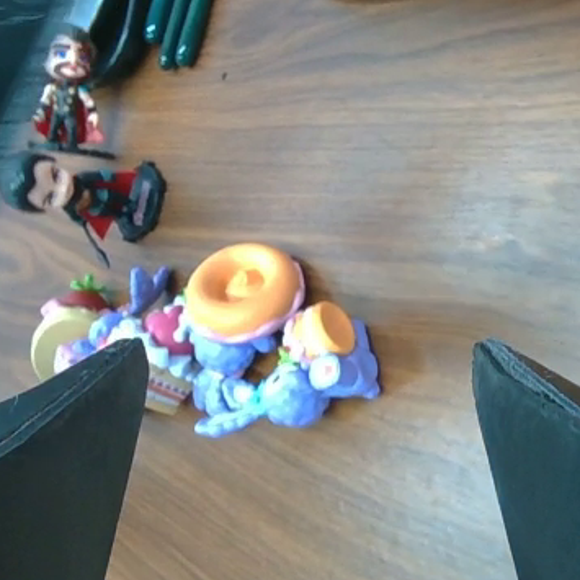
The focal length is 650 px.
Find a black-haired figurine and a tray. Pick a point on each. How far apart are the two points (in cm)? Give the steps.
Black-haired figurine: pixel (97, 200), depth ≈ 43.0 cm
Tray: pixel (115, 31), depth ≈ 50.0 cm
Gap in the image plane ≈ 14.0 cm
Depth gap = 50.0 − 43.0 = 7.0 cm
Total distance = √(gap in the image plane² + depth gap²) = √(14.0² + 7.0²) = 15.7 cm
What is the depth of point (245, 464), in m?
0.339
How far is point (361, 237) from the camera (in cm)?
30.9
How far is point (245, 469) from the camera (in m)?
0.339
